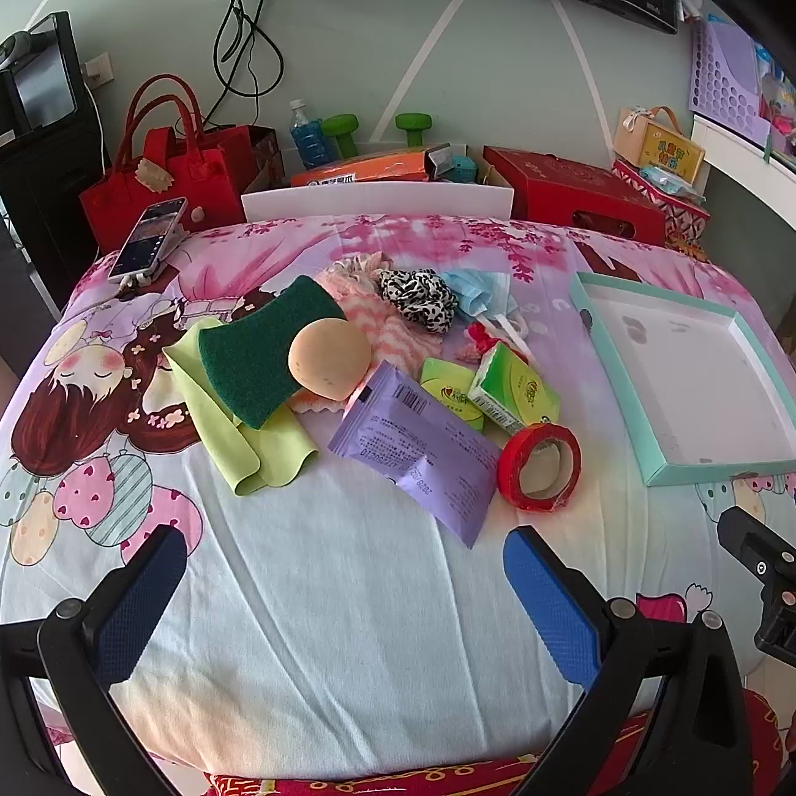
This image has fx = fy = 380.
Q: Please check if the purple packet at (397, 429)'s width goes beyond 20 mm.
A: Yep.
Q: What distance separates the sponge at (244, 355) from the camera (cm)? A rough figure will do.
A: Around 23 cm.
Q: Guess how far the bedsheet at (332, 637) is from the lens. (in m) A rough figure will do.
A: Around 0.18 m.
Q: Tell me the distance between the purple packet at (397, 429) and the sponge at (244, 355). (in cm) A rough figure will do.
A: Around 11 cm.
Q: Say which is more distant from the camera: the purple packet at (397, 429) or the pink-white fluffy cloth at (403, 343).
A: The pink-white fluffy cloth.
